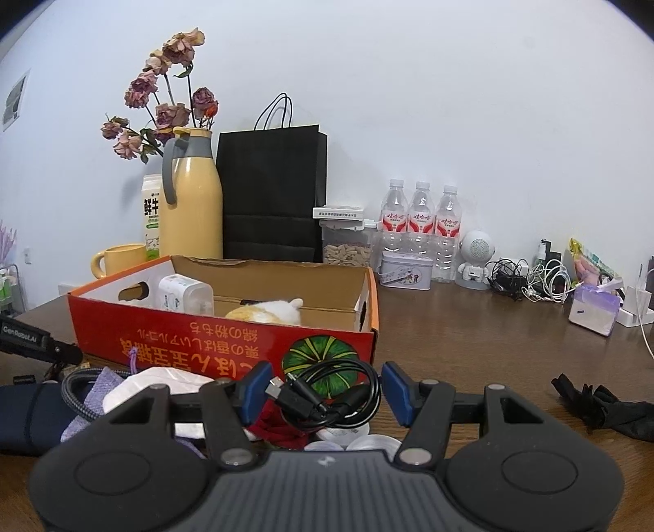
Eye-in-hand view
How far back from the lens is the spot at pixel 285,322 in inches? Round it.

roughly 12 in

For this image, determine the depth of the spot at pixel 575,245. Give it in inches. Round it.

roughly 23 in

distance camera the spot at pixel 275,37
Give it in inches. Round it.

roughly 24 in

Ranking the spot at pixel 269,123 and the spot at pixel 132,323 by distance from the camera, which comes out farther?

the spot at pixel 269,123

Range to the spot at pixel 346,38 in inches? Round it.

roughly 23 in

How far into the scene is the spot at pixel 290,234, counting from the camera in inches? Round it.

roughly 25 in

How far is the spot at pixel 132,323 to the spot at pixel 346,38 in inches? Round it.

roughly 31 in

